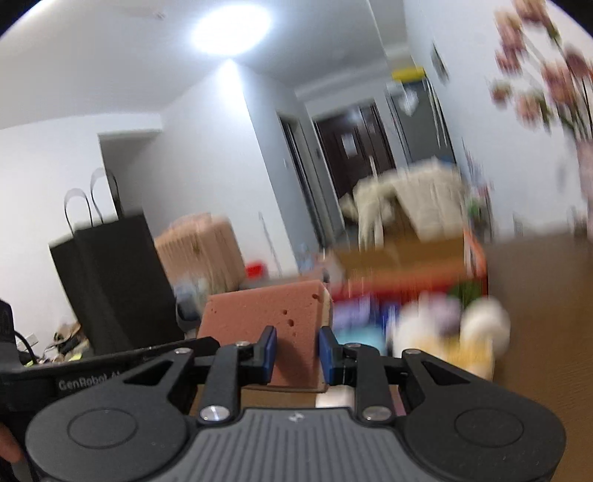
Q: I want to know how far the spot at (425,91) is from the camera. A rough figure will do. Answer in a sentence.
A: The estimated depth of the spot at (425,91) from the camera is 228cm.
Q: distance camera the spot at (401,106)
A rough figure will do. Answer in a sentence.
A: Seen from the camera, the spot at (401,106) lies at a depth of 246cm.
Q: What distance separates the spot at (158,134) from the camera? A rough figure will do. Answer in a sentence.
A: Along the camera's viewing axis, the spot at (158,134) is 316cm out.
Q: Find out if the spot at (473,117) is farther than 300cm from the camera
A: No
